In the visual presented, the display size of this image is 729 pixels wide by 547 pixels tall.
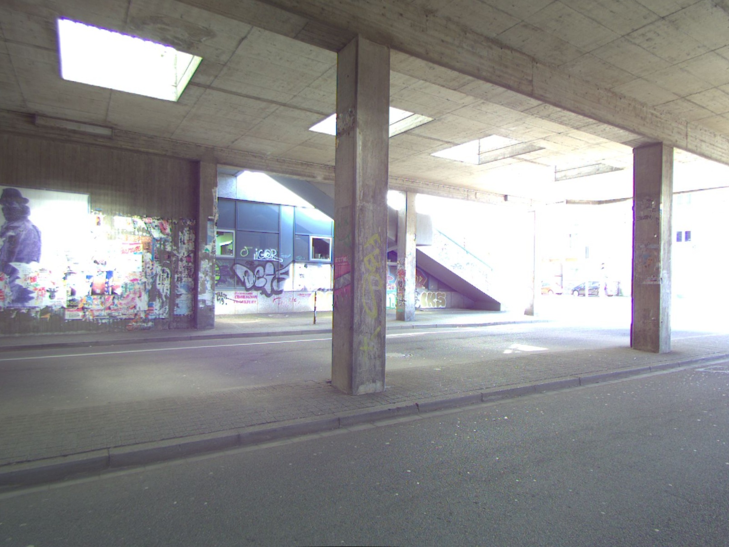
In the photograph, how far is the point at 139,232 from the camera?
11.5 m

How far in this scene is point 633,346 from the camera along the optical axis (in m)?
9.27

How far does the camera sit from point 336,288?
5.40 metres

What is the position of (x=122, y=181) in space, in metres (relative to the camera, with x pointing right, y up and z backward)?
(-6.16, 2.26, -11.28)

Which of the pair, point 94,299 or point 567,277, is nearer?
point 94,299

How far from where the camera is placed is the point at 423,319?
606 inches

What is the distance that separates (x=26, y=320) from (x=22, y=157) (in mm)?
3625

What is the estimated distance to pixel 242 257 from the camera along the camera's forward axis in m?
16.5

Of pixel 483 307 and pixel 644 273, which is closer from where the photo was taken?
pixel 644 273

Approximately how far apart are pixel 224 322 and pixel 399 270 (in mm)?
6358

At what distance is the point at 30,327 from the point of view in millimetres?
10219

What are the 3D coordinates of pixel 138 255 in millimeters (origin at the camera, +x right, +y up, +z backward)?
(-5873, 464, -11494)

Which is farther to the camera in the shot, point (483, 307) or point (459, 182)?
point (483, 307)

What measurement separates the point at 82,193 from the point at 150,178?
1.62m

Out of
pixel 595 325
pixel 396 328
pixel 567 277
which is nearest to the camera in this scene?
pixel 396 328

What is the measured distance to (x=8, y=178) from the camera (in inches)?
393

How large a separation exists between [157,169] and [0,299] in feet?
15.1

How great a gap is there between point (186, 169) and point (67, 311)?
179 inches

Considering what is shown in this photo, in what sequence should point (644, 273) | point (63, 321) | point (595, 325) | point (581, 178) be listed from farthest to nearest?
1. point (581, 178)
2. point (595, 325)
3. point (63, 321)
4. point (644, 273)

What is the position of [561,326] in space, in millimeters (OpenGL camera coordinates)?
(6289, -1621, -14537)

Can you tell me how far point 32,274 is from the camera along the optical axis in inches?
404

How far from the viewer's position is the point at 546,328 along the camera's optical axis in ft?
44.1

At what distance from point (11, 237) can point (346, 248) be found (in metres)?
9.22
